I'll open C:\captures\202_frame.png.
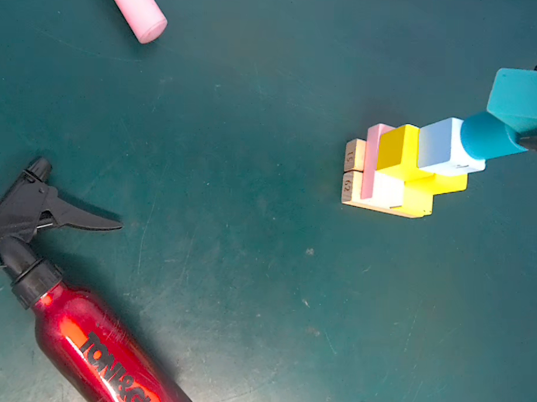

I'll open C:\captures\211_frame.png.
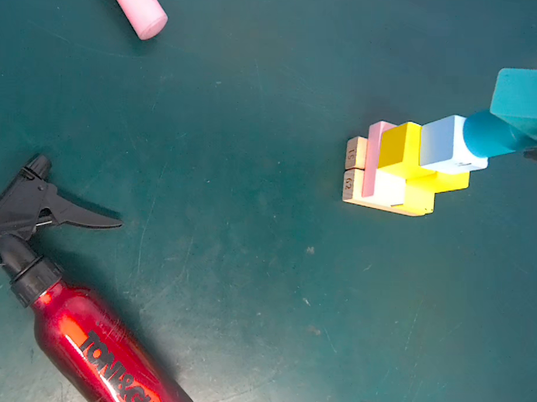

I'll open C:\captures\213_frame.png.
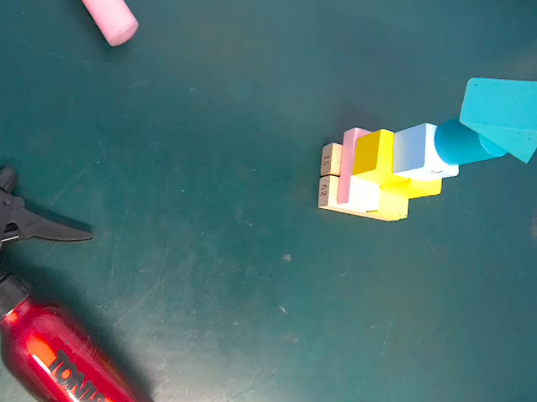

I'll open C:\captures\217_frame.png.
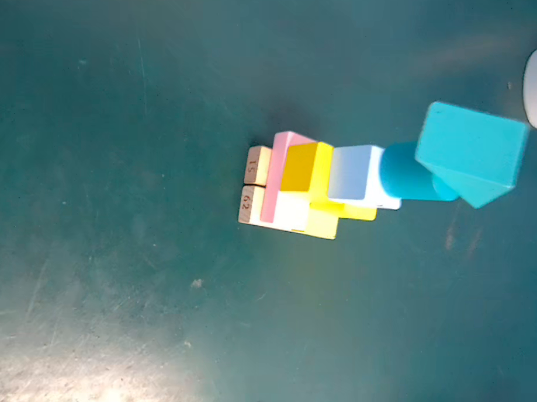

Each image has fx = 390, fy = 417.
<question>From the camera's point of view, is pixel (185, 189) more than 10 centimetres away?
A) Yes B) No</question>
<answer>A</answer>
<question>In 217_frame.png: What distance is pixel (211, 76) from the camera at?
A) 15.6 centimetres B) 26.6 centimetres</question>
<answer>B</answer>
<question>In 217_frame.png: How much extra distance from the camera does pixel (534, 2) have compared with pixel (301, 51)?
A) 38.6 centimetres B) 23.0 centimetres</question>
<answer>B</answer>
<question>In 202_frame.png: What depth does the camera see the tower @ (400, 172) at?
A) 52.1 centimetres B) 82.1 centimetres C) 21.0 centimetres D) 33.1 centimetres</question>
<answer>D</answer>
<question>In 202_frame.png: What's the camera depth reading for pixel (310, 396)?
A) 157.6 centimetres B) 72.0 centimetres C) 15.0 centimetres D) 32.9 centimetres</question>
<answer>D</answer>
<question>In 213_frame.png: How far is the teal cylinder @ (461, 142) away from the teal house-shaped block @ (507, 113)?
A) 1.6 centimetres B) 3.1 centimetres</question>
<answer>B</answer>
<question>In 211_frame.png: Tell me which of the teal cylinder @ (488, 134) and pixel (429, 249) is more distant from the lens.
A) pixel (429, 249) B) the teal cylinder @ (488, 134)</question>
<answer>A</answer>
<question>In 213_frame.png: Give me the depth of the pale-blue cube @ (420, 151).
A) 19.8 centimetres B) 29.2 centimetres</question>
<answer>B</answer>
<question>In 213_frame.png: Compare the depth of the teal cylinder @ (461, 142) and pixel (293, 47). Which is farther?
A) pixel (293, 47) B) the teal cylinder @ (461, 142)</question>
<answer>A</answer>
